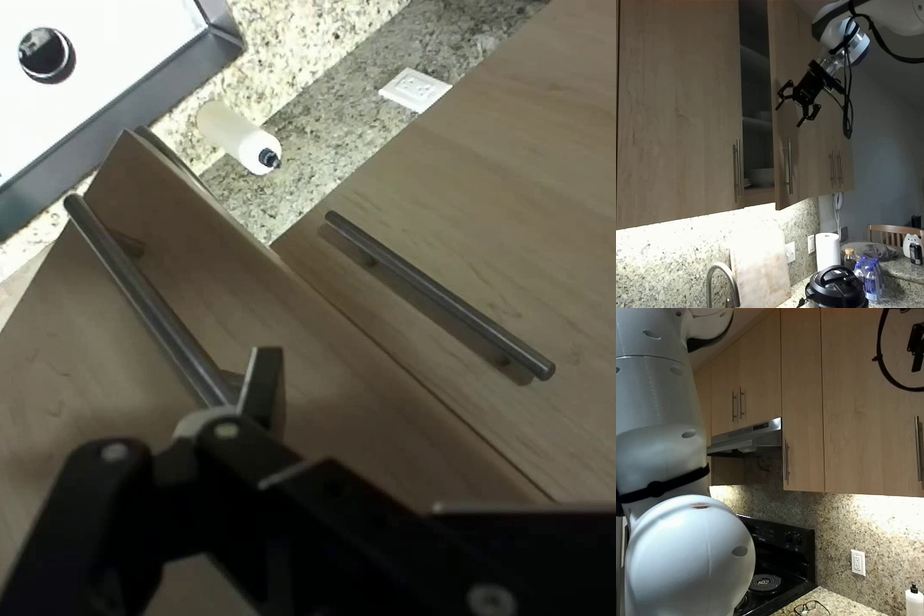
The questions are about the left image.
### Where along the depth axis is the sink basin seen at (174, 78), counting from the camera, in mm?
1070 millimeters.

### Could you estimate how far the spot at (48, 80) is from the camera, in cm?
105.0 centimeters.

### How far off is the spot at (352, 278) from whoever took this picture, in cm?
45.0 centimeters.

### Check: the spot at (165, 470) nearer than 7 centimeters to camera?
No.

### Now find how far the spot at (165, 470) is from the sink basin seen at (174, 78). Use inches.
41.8 inches.

